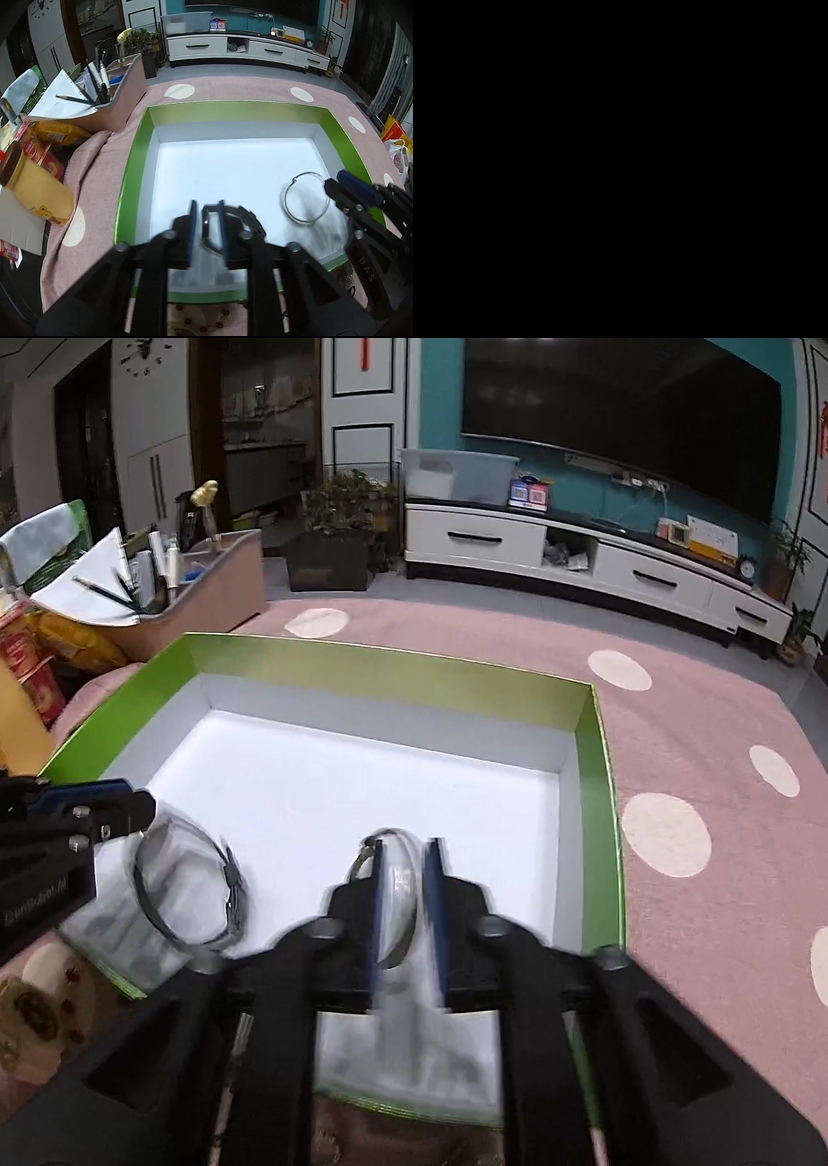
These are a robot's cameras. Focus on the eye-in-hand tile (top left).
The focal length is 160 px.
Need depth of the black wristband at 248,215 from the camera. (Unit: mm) 161 millimeters.
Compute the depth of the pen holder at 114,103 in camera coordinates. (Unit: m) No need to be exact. 0.23 meters.
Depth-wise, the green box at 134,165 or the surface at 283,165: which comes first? The green box at 134,165.
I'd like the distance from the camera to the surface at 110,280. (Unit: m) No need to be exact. 0.04 meters.
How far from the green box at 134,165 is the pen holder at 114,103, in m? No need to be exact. 0.16 meters.
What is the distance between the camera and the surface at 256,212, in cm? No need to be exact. 18 centimeters.
